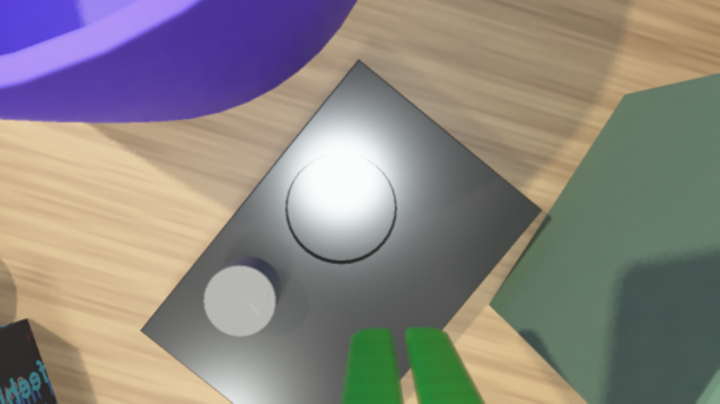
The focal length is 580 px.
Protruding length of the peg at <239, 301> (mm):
16
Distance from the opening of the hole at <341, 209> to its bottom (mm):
7
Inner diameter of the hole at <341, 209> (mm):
34
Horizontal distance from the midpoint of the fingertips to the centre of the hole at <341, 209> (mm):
17
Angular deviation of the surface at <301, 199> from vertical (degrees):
90
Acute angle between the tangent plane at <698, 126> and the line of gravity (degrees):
0
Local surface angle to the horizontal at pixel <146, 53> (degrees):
89
